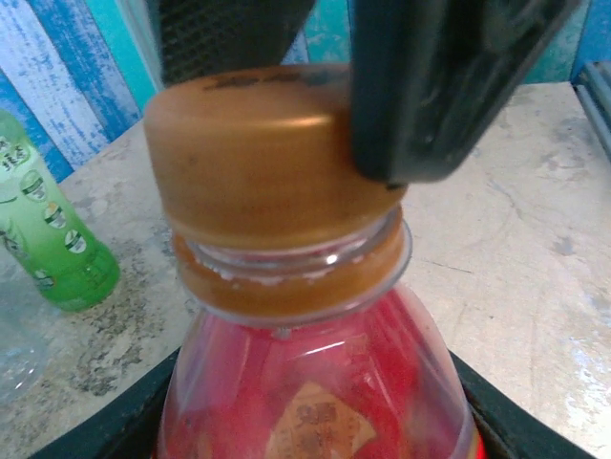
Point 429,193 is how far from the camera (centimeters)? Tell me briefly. Somewhere near 37.9 cm.
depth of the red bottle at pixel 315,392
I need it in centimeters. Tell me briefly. The depth is 6.0 cm.
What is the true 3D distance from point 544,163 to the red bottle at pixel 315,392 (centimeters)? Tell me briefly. Just about 41.4 cm.
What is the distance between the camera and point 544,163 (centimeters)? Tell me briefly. Looks like 38.1 cm.
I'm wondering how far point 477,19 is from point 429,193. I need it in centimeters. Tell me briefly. Straight line: 35.6 cm.
